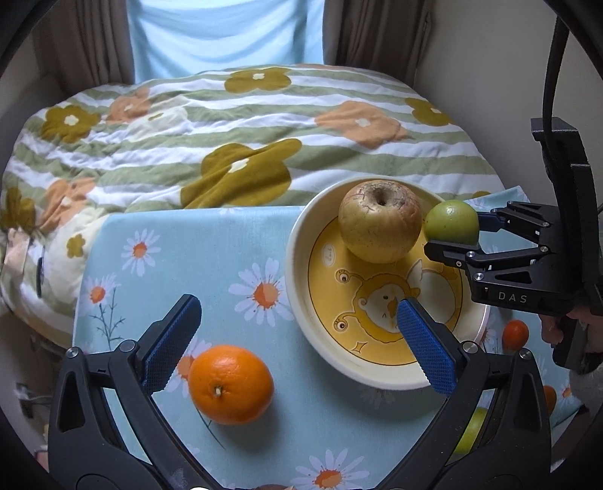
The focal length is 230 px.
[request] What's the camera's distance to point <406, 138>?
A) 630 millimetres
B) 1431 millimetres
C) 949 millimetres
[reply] A) 630 millimetres
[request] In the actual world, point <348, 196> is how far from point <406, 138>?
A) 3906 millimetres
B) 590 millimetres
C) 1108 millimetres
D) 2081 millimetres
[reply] B) 590 millimetres
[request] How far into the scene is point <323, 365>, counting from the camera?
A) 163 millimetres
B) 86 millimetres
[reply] A) 163 millimetres
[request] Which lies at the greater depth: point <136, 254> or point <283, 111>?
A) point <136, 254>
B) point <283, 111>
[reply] B) point <283, 111>
